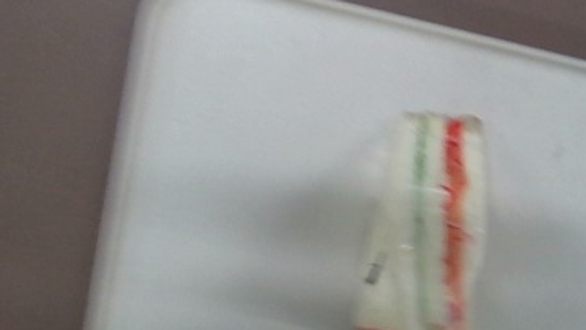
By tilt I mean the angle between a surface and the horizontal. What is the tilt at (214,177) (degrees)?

About 0°.

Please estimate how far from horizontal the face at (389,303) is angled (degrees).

About 61°.

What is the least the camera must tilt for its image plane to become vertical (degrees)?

About 81°.

